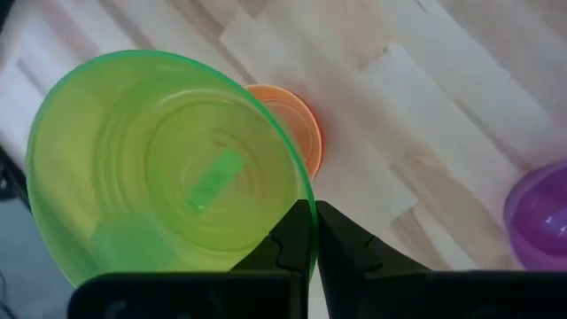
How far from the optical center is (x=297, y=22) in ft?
1.223

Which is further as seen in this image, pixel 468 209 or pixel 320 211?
pixel 468 209

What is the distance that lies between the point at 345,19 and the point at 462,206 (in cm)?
27.3

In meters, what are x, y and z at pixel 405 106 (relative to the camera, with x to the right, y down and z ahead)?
(0.146, -0.068, 0.351)

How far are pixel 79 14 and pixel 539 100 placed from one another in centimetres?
65.8

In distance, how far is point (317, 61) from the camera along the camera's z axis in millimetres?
373

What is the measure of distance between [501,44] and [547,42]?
4.1 centimetres

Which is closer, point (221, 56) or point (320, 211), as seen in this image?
point (320, 211)

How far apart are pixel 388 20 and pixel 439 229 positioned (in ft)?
0.869

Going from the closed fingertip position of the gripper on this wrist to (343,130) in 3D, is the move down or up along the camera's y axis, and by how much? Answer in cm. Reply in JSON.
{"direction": "up", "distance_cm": 6.0}

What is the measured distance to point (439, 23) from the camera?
1.074ft

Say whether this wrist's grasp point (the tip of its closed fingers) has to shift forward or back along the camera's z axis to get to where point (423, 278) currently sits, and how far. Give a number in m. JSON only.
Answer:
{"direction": "back", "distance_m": 0.073}

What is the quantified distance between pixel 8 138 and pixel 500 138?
73.4 cm

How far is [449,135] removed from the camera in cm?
34.2

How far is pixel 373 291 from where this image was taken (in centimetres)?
5.2

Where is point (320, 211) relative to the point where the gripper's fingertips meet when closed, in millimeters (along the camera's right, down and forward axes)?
(1, -3, -14)

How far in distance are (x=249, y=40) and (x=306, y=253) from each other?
0.381 meters

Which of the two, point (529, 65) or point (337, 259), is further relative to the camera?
point (529, 65)

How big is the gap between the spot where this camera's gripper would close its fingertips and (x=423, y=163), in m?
0.293

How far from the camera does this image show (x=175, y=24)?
41.8 cm

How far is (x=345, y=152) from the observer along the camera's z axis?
0.379 m

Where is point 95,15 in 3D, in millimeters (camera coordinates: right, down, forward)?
(-308, -237, 457)

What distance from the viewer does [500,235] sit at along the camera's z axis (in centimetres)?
34.1

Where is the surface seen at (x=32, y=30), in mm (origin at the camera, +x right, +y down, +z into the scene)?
(-396, -206, 444)

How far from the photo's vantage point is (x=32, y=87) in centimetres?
45.4
